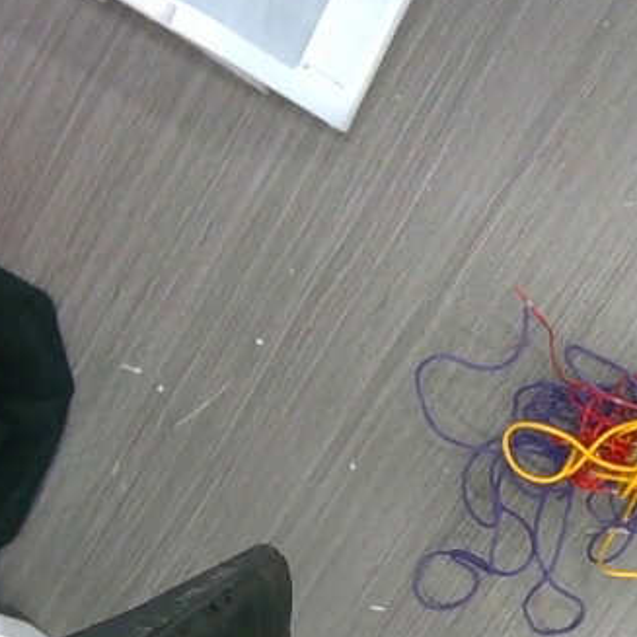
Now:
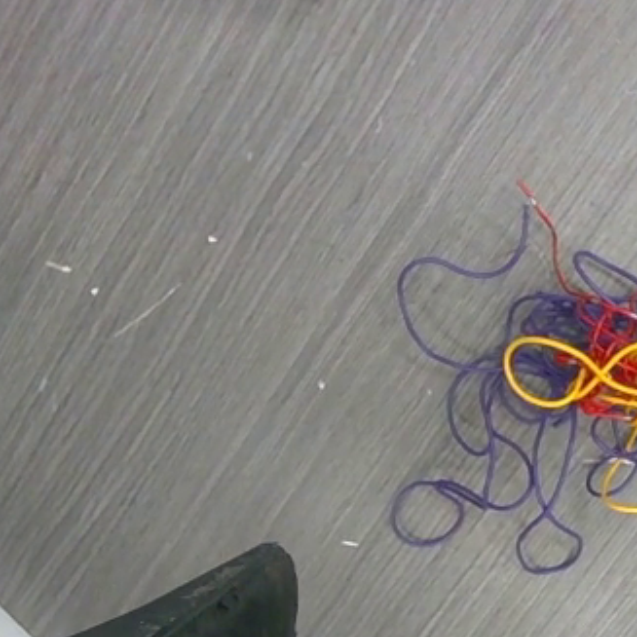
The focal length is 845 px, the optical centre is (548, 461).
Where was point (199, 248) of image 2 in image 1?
[249, 350]
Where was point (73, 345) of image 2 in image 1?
[141, 435]
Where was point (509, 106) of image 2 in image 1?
[512, 221]
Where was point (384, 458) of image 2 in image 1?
[408, 531]
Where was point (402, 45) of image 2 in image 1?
[420, 174]
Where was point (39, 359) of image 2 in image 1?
[113, 447]
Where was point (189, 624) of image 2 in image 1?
on the gripper
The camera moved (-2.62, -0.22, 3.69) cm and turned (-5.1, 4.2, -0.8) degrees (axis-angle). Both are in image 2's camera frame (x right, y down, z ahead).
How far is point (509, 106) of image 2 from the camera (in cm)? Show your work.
Match in image 1: (512, 221)
Lens distortion: small
Corrected for the turn = (512, 221) rotated by (5.1, -4.2, 0.8) degrees = (452, 135)
Shift in x = 452 - 509 = -57 px
Pixels from centre = 452 - 548 = -96 px
Depth = (focal length · move right - pixels from centre · move ahead) / shift = (845 · (-2.62) - (-96) · 3.69) / (-57) = (-2213.9 - (-354.24)) / (-57) = -1859.66 / (-57) = 32.6 cm
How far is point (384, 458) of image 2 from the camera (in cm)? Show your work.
Match in image 1: (408, 531)
Lens distortion: small
Corrected for the turn = (408, 531) rotated by (5.1, -4.2, 0.8) degrees = (344, 454)
Shift in x = 344 - 384 = -40 px
Pixels from centre = 344 - 548 = -204 px
Depth = (focal length · move right - pixels from centre · move ahead) / shift = (845 · (-2.62) - (-204) · 3.69) / (-40) = (-2213.9 - (-752.76)) / (-40) = -1461.14 / (-40) = 36.5 cm
